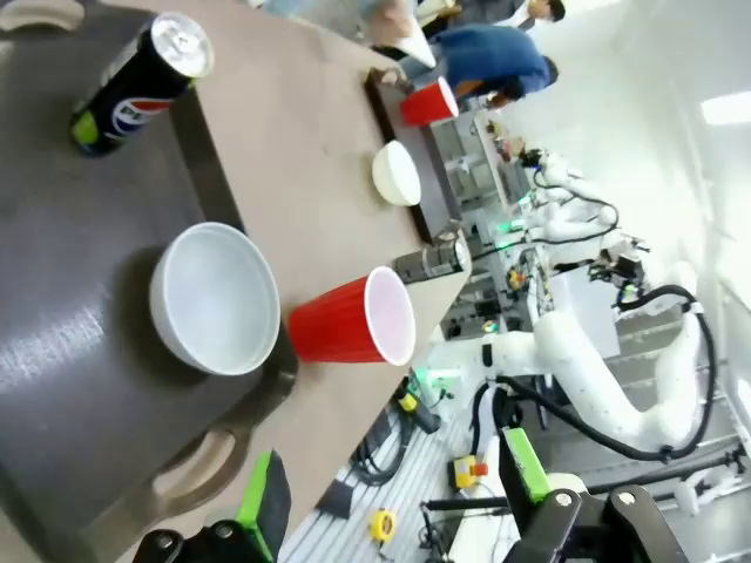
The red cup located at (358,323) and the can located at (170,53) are 10.3 in apart.
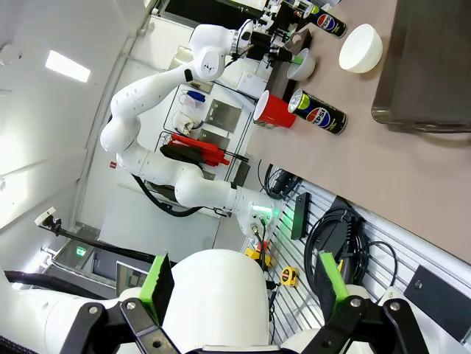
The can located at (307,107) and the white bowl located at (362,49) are 6.3 in apart.
